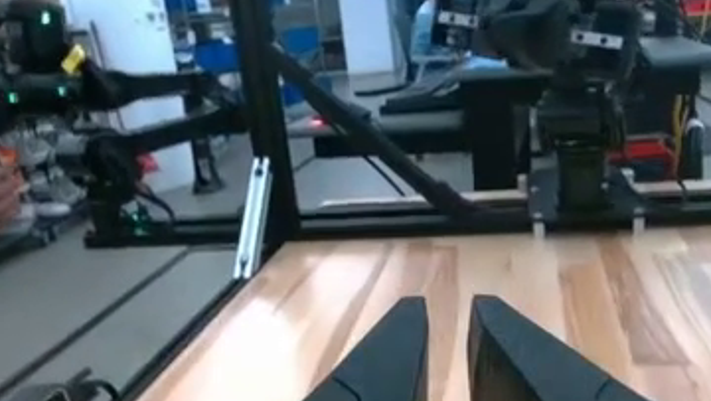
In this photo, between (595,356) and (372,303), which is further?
(372,303)

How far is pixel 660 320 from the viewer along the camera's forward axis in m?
0.483

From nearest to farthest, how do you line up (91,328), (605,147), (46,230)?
(605,147), (91,328), (46,230)

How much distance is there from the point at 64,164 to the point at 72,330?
1628 millimetres

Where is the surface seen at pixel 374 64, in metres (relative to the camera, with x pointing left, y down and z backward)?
(-0.133, -0.935, -4.425)

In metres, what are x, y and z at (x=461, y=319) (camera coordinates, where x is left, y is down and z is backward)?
(-0.089, 0.100, -0.533)

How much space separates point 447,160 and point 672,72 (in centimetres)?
40.8

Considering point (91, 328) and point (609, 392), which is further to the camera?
point (91, 328)

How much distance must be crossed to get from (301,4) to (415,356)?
4.528 meters

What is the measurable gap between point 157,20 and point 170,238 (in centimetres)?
314.8

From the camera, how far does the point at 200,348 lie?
1.795ft

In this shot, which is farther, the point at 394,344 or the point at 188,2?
the point at 188,2

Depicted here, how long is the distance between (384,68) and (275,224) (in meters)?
3.782

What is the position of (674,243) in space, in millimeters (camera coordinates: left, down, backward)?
(-322, 44, -629)

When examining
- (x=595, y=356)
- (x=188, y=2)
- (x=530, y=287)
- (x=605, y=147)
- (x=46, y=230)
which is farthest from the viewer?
(x=188, y=2)

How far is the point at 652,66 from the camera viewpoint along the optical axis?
3.484 feet

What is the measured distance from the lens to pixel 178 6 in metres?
4.013

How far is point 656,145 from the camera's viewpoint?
1.438 m

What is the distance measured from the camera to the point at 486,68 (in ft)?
3.645

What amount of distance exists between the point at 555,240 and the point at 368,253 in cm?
20.6

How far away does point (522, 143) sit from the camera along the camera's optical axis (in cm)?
109.6

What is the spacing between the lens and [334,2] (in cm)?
438.7

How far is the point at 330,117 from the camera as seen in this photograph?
2.395 ft
